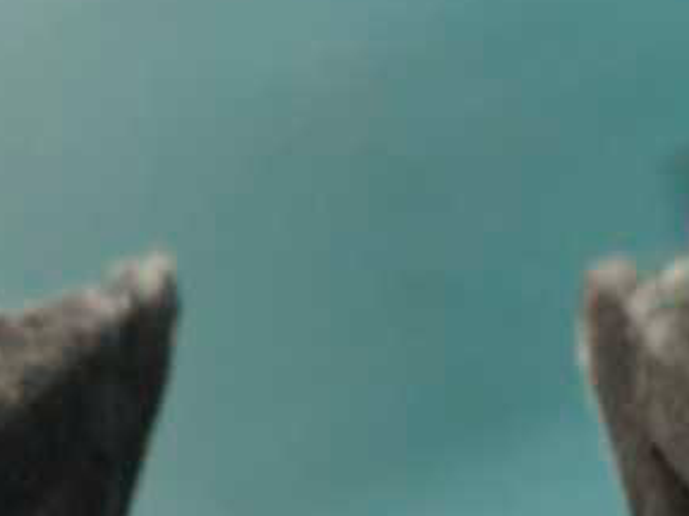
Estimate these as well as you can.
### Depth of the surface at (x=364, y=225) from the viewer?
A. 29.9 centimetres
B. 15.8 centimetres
A

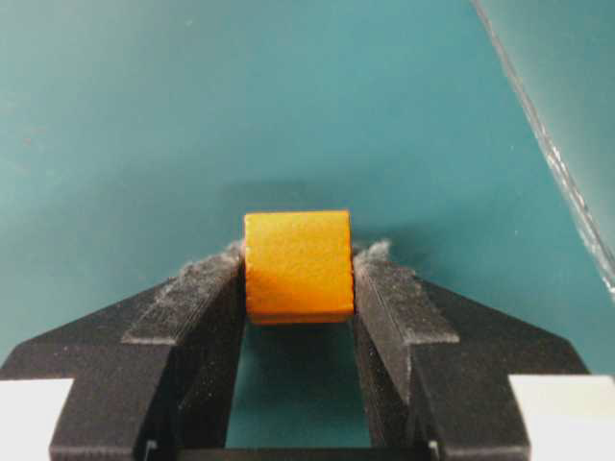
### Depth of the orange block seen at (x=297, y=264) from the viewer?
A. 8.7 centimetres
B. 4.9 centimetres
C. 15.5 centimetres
C

